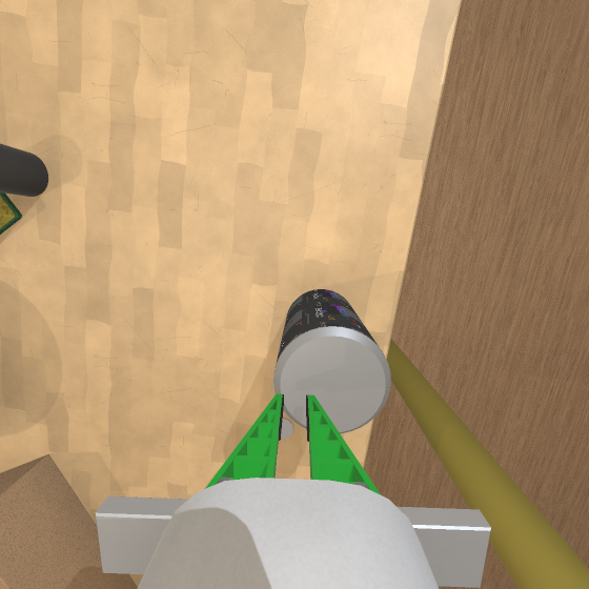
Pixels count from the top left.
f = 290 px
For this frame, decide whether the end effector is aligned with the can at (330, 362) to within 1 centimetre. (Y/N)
N
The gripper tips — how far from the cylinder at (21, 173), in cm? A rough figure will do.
Measured at the fingertips, my distance to the cylinder at (21, 173) is 28 centimetres.
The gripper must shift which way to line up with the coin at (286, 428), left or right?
To reach the coin at (286, 428), the hand has to go left.
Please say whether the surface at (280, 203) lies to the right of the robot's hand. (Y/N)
N
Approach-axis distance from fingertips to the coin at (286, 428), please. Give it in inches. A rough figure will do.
In the pointing direction, the distance still to close between the jaws and the coin at (286, 428) is 5 inches.
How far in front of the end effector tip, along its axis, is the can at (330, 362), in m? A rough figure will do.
Depth-wise, along the approach, the can at (330, 362) lies in front of the fingers by 0.01 metres.
